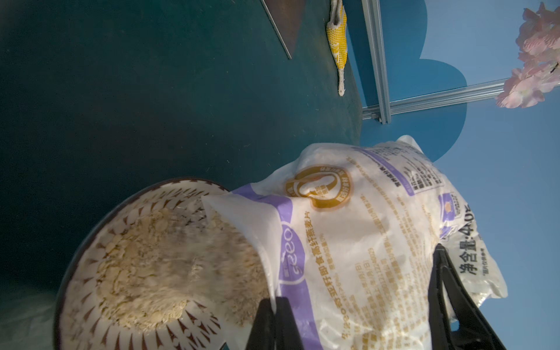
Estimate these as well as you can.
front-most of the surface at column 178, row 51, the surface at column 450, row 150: The surface at column 178, row 51.
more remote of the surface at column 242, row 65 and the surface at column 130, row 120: The surface at column 242, row 65.
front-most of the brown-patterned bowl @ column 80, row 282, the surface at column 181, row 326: The brown-patterned bowl @ column 80, row 282.
